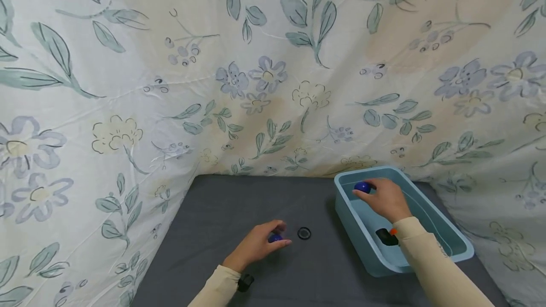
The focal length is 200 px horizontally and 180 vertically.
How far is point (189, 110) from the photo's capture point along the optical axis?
567mm

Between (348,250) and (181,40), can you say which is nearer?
(181,40)

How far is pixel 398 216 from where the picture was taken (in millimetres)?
434

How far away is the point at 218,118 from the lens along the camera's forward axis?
667 mm

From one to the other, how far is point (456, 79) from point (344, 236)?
1.915 ft

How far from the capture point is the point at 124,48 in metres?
0.436

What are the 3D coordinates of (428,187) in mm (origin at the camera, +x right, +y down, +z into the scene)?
(630, 151, 806)

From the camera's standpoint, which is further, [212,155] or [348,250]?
[212,155]

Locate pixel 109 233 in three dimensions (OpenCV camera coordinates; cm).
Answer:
(-38.5, 21.0, 47.4)

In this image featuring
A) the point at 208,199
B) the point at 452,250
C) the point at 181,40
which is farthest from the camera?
the point at 208,199

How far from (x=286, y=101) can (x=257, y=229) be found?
405 mm

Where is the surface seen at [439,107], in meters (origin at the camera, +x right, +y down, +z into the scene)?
(0.474, -0.144, 0.564)

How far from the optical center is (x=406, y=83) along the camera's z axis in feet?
1.694

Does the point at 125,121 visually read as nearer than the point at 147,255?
Yes

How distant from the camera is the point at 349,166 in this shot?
2.528ft

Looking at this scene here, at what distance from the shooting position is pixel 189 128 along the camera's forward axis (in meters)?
0.600

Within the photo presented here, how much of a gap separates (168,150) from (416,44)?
28.26 inches

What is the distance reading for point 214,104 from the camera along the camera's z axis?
619 mm

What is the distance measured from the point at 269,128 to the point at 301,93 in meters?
0.174

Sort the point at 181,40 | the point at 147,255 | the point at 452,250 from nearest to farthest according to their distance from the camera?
the point at 181,40, the point at 452,250, the point at 147,255

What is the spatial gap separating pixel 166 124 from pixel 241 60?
0.949ft

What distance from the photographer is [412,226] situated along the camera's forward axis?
0.412 metres

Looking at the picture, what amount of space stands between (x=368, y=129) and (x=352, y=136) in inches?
2.09
